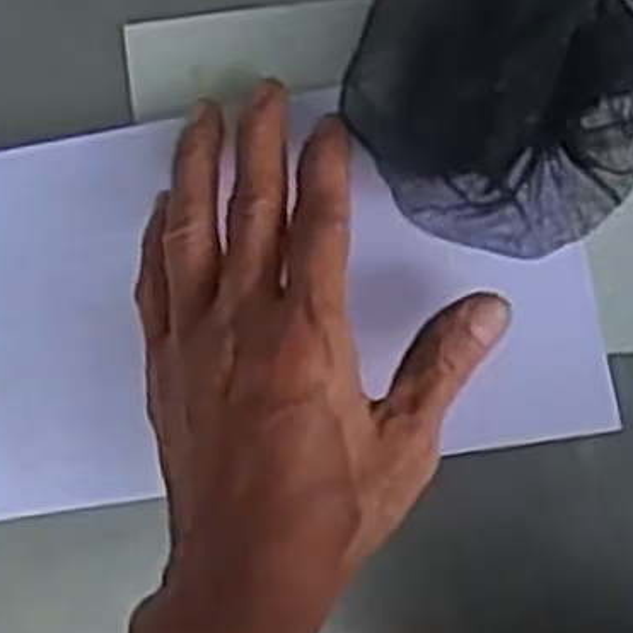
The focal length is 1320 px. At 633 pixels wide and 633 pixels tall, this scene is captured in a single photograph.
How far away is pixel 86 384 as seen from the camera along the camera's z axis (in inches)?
20.03

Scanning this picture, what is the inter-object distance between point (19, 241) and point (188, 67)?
9.3 cm

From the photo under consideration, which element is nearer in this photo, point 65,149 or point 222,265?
point 222,265

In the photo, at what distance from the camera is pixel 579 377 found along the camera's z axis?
1.576 feet

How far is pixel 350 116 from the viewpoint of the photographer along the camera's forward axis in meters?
0.451

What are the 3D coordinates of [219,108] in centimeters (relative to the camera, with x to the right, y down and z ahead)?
(-3.5, -7.5, 47.0)

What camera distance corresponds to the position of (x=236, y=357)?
41.5 cm

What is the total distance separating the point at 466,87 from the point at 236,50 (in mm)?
96

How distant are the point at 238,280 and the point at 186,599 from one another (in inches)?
3.99

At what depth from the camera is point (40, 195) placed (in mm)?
502

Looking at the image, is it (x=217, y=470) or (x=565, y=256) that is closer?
(x=217, y=470)

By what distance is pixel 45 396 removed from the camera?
0.510 m

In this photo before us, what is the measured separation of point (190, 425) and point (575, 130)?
0.160m

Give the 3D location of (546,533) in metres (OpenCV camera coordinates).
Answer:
(0.085, 0.079, 0.499)

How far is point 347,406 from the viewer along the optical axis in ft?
1.371

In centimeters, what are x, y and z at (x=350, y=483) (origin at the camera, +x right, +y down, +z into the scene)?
(1.0, 5.1, 41.5)

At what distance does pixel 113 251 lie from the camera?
50.1 centimetres

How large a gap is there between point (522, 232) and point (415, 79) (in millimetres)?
63

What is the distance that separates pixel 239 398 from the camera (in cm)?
41.4

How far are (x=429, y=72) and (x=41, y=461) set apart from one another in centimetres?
21.0
